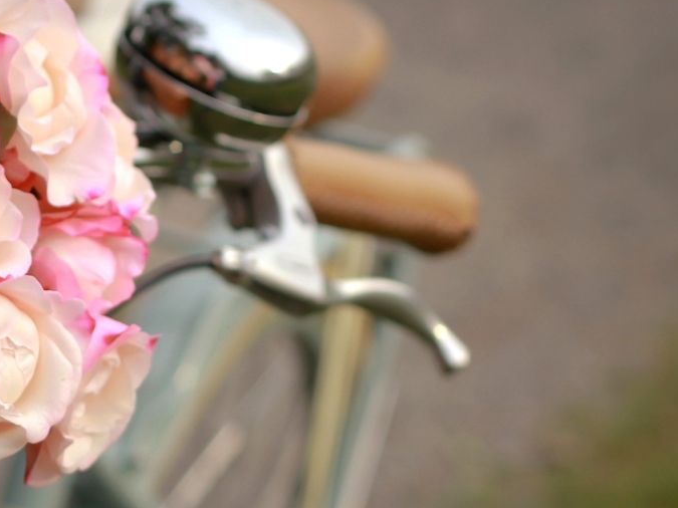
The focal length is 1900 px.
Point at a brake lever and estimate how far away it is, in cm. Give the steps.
Pixel: (307, 278)
Edges: (266, 232), (467, 363)
Apparent span = sqrt((467 - 266)^2 + (363 - 232)^2) = 240 px
Real span: about 9.3 cm
Depth = focal length * real span / apparent span = 1900 * 9.3 / 240 = 73.6 cm
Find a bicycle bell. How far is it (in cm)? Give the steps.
Pixel: (215, 62)
Edges: (128, 21), (304, 106)
Apparent span = sqrt((304 - 128)^2 + (106 - 21)^2) = 195 px
Real span: about 7.2 cm
Depth = focal length * real span / apparent span = 1900 * 7.2 / 195 = 70.2 cm
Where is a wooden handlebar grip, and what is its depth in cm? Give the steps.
Pixel: (387, 194)
Edges: (294, 163), (474, 222)
Apparent span = sqrt((474 - 294)^2 + (222 - 163)^2) = 189 px
Real span: about 7.8 cm
Depth = focal length * real span / apparent span = 1900 * 7.8 / 189 = 78.4 cm
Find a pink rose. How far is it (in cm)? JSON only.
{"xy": [53, 93], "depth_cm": 57.2}
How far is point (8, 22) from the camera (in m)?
0.573
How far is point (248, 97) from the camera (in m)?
0.692
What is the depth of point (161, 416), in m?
0.944
